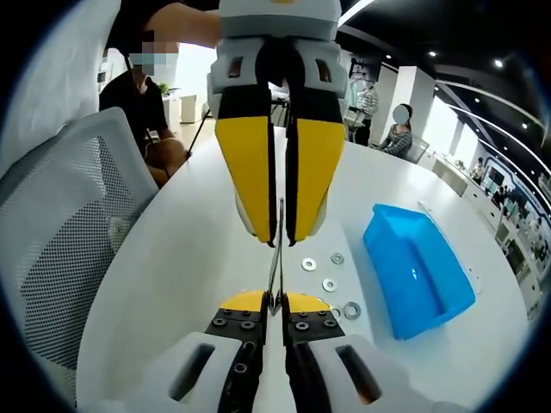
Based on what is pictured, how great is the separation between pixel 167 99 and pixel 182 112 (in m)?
1.036

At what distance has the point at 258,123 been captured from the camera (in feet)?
0.202

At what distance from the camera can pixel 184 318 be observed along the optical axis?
117 millimetres

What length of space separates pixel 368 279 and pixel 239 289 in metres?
0.142

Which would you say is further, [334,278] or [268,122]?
[334,278]

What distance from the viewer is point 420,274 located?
0.604 ft

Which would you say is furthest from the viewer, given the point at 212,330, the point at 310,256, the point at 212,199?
the point at 212,199

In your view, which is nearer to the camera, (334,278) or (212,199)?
(334,278)

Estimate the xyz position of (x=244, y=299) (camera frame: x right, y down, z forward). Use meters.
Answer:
(-0.018, 0.051, 0.093)

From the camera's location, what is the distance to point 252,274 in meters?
0.167

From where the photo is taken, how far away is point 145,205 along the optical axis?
22.4 cm

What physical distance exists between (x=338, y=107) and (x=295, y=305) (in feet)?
0.334

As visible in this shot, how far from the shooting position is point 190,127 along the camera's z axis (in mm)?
3187

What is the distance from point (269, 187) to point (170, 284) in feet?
0.475

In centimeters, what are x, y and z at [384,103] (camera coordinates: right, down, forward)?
(260.0, -257.2, 326.1)

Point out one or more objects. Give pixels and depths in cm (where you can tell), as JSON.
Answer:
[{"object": "washers", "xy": [328, 284], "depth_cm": 17.0}, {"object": "tweezers", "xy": [275, 257]}, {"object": "blue container", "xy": [405, 284], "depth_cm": 13.2}]

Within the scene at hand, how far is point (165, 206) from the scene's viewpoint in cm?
21.9

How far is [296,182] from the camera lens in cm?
6.3
